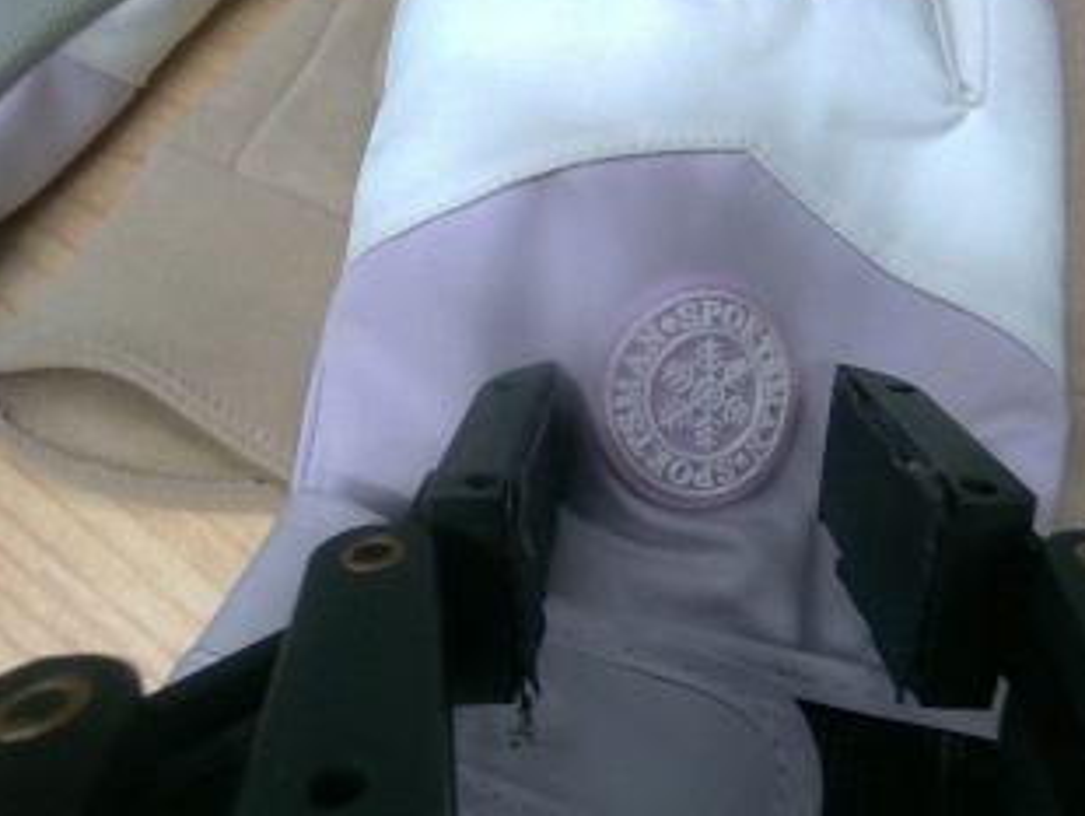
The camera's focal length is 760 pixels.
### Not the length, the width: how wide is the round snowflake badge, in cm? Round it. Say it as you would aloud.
two centimetres

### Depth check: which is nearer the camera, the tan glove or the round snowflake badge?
the round snowflake badge

